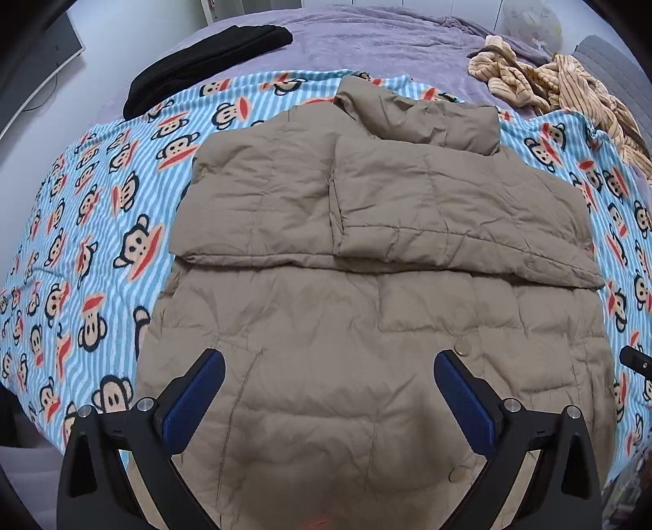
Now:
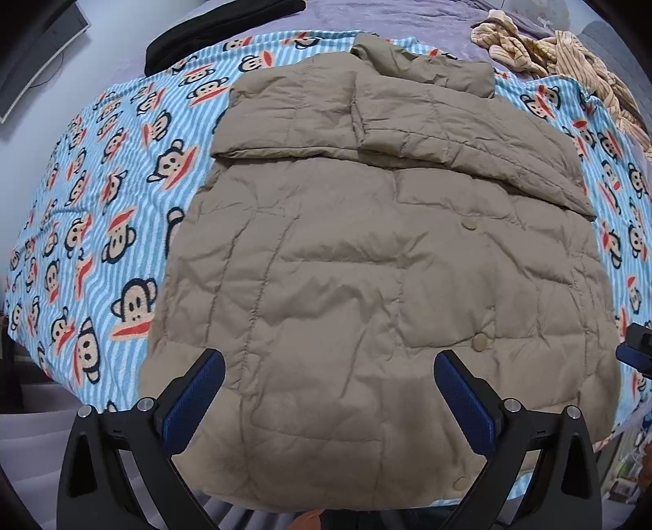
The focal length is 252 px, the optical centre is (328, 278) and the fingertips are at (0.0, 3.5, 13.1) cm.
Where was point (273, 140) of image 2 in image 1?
[232, 245]
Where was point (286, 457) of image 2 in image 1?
out of view
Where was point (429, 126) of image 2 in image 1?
[424, 214]
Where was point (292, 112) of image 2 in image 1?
[257, 201]
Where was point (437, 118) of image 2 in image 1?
[434, 199]
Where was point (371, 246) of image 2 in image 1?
[342, 405]
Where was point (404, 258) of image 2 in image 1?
[378, 414]
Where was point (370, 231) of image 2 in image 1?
[342, 386]
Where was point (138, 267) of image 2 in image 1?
[112, 364]
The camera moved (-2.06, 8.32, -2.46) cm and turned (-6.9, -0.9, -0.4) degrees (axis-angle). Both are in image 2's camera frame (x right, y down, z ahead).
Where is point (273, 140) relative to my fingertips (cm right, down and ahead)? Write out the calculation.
Same point in image 1: (232, 245)
Lens distortion: too large to triangulate
Depth by eye: about 21.5 cm
Right of the camera: about -5.4 cm
Down from the camera: about -13.5 cm
Offset = (right, down, depth) - fingertips = (-5.4, -13.5, 21.5) - (0.0, 3.5, 13.1) = (-5.4, -17.0, 8.4) cm
Is that point where the fingertips would close? no
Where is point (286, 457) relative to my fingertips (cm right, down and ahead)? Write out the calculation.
Same point in image 1: out of view, so can't triangulate
Depth by eye: about 14.7 cm
Right of the camera: about -3.0 cm
Down from the camera: about 12.9 cm
Offset = (right, down, depth) - fingertips = (-3.0, 12.9, 14.7) - (0.0, 3.5, 13.1) = (-3.0, 9.4, 1.6) cm
Is that point where the fingertips would close? no
